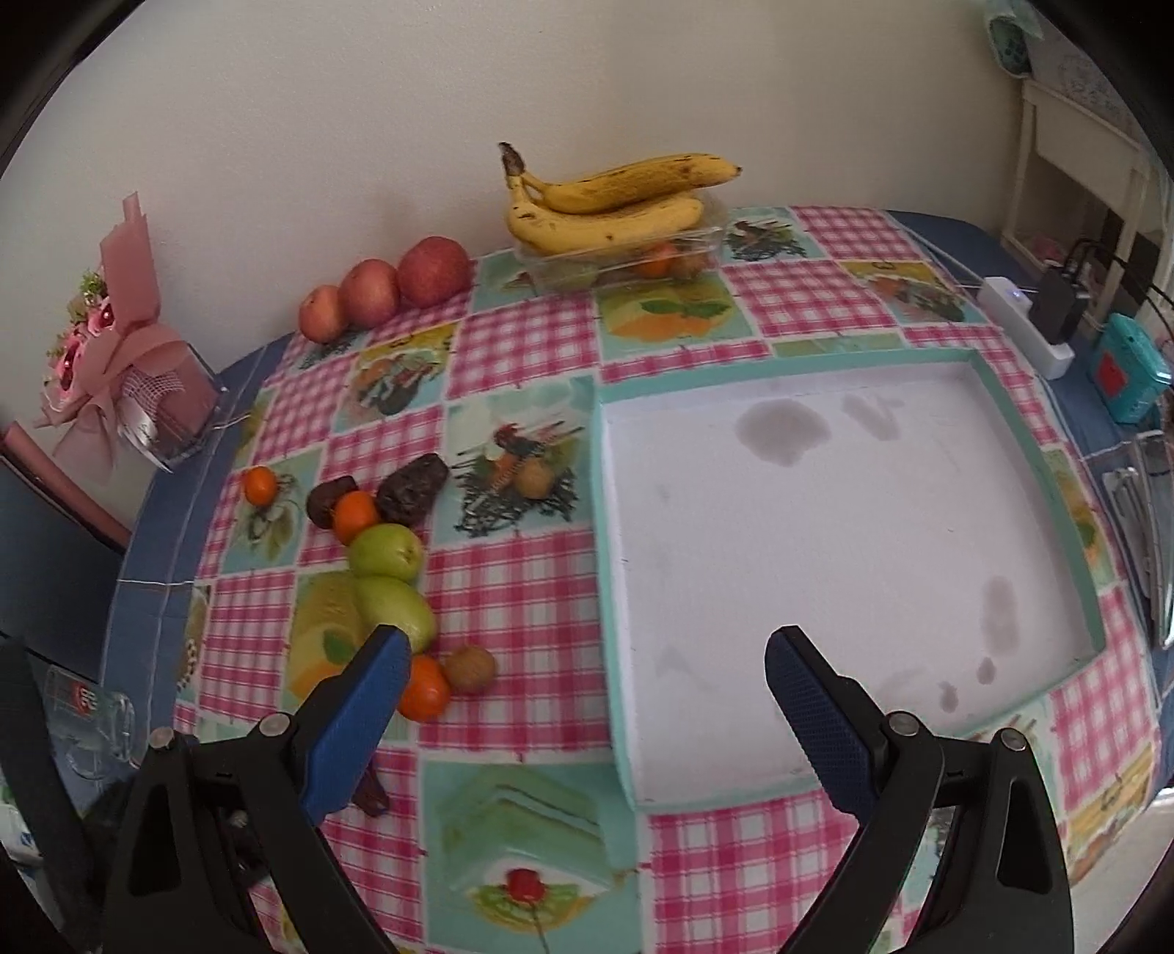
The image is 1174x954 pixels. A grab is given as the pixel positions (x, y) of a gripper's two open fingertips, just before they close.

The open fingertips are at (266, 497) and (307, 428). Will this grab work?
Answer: No

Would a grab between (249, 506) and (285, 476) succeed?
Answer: Yes

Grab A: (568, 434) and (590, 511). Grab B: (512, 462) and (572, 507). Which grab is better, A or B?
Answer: B

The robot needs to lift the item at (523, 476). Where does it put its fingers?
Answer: [[508, 504], [566, 470]]

